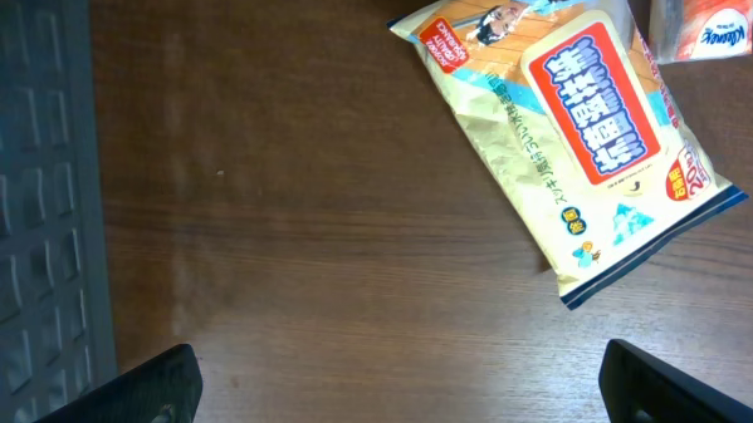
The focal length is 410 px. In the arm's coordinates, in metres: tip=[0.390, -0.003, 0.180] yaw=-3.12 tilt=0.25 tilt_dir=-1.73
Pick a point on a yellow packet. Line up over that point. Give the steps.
Yellow packet: at (537, 58)
Going straight down, the gripper lands at: (389, 212)
Gap right in the image ≈ 0.084 m
Gap up in the image ≈ 0.096 m
Image right, in the arm's axes = (cos(yaw), sin(yaw)) = (cos(-3.12), sin(-3.12)) = (-1.000, -0.022)
Image up, in the arm's axes = (-sin(yaw), cos(yaw)) = (0.022, -1.000)
Move = gap right × image right + gap up × image up = 0.084 × (-1.000, -0.022) + 0.096 × (0.022, -1.000) = (-0.082, -0.098) m
New position = tip + move = (0.390, -0.003) + (-0.082, -0.098) = (0.308, -0.101) m
Length of the move = √((-0.082)² + (-0.098)²) = 0.128 m
Lined up to begin with (within 0.02 m)? 0.128 ≥ 0.02, so no
